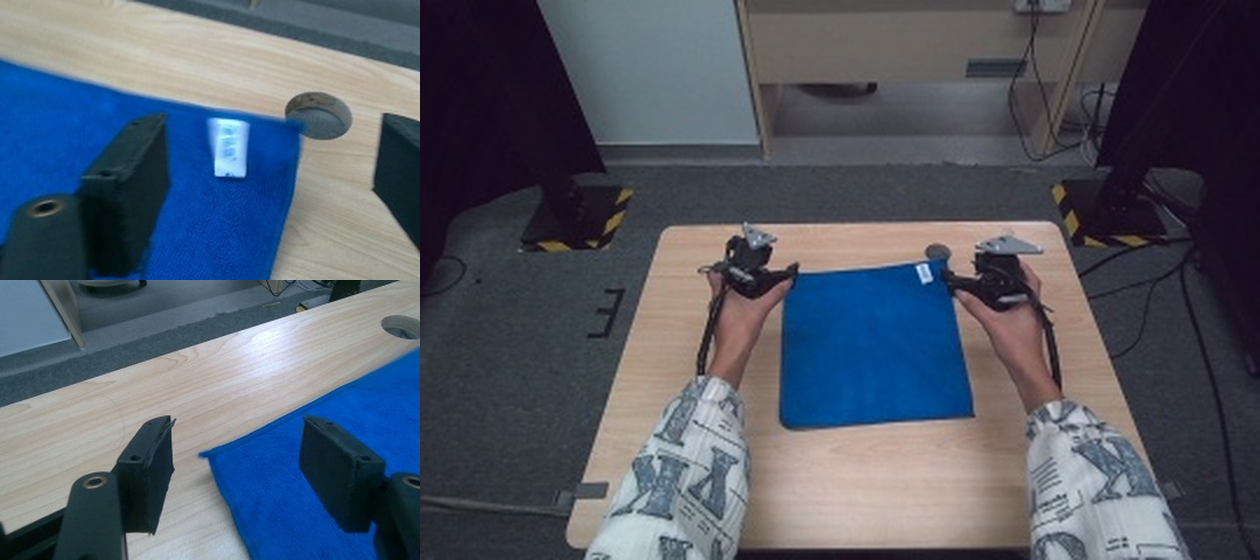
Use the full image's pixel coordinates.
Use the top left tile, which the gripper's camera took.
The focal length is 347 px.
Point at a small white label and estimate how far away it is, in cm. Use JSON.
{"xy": [229, 147], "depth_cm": 22.5}
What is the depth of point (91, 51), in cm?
31.7
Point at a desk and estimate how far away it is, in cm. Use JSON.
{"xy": [318, 115], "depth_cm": 26.6}
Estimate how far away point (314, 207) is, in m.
0.207
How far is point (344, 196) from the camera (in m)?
0.212
